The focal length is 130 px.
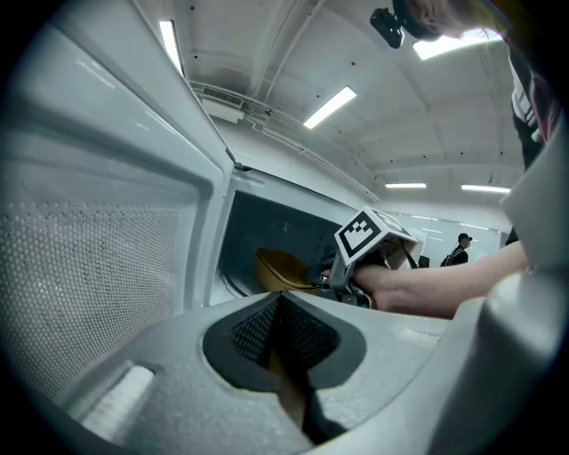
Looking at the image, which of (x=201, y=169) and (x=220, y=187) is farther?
(x=220, y=187)

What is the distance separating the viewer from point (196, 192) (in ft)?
0.33

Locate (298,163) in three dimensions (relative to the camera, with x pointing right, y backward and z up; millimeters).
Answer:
(422, -3619, 1780)

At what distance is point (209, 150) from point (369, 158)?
512.1 cm

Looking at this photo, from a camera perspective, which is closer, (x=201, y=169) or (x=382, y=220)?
(x=201, y=169)

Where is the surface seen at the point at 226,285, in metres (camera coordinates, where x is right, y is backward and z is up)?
(-0.113, -0.242, -0.119)

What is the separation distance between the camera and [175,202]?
0.263ft

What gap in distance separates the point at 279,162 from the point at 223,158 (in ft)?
12.26

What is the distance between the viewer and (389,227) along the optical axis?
13.5 centimetres

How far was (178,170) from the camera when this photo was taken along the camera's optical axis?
64 mm

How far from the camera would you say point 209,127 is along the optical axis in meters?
0.07

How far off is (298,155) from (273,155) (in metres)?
0.73

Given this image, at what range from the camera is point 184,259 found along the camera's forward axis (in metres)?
0.11

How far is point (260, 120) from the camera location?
2642 mm

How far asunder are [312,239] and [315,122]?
8.716ft

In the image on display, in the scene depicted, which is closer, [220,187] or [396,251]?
[220,187]

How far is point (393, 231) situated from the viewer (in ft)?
0.43

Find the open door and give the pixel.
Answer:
(98, 258)
